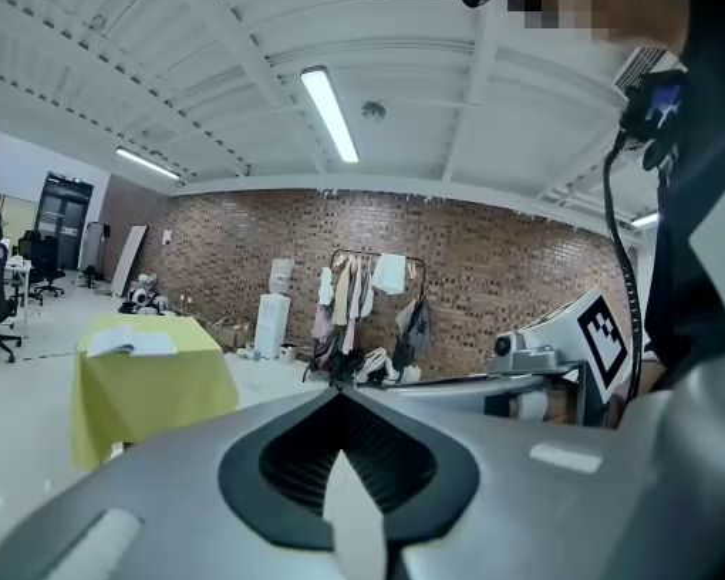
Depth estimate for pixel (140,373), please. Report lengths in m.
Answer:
0.54 m
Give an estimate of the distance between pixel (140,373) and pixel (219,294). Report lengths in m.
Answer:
2.99 m
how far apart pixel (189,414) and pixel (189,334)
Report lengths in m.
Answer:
0.40 m
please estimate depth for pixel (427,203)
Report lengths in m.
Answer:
2.69 m
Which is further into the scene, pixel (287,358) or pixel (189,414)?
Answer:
pixel (287,358)
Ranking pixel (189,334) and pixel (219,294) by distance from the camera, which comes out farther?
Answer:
pixel (219,294)
